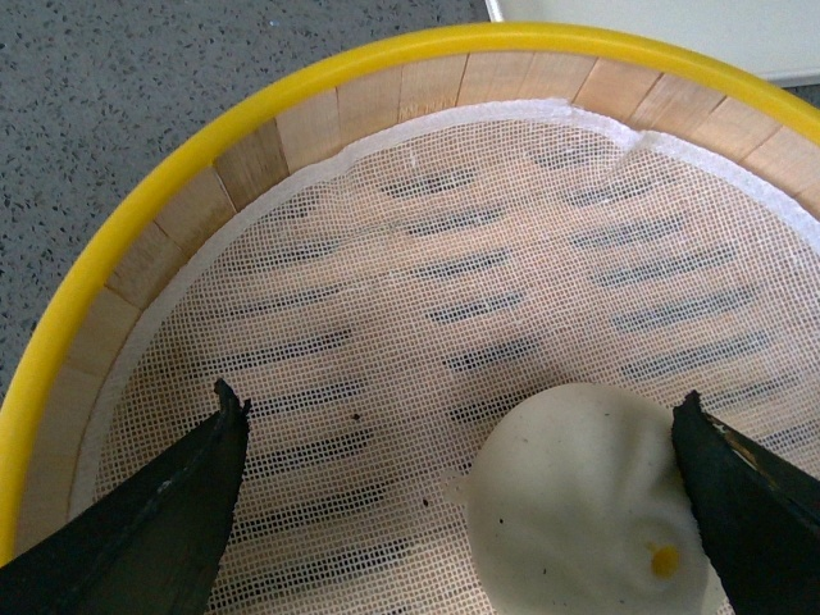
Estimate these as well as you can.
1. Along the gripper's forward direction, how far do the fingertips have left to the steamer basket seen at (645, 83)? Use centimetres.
approx. 6.9 cm
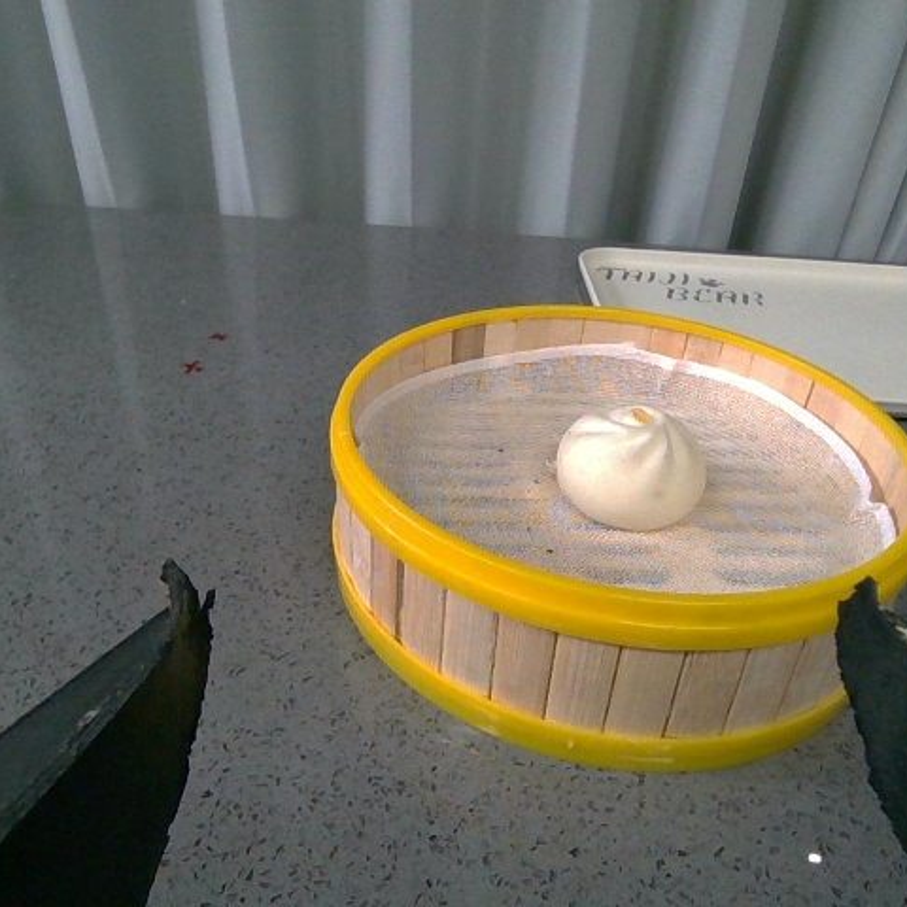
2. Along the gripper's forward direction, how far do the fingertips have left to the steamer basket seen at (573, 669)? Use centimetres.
approx. 7.8 cm
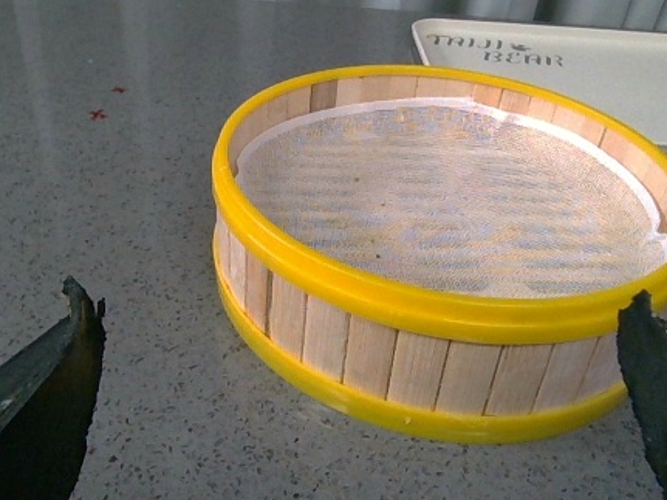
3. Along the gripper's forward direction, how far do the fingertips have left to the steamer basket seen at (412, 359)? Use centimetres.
approx. 8.1 cm
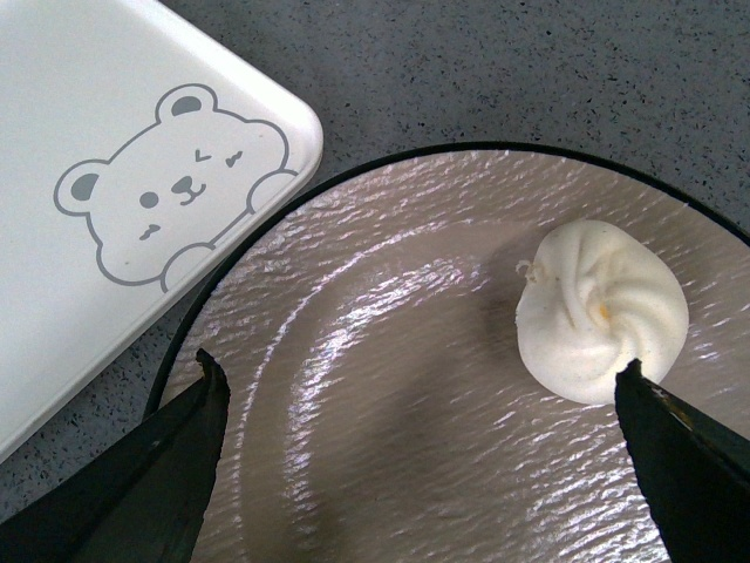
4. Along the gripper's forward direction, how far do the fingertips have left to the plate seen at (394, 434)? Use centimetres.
approx. 3.7 cm
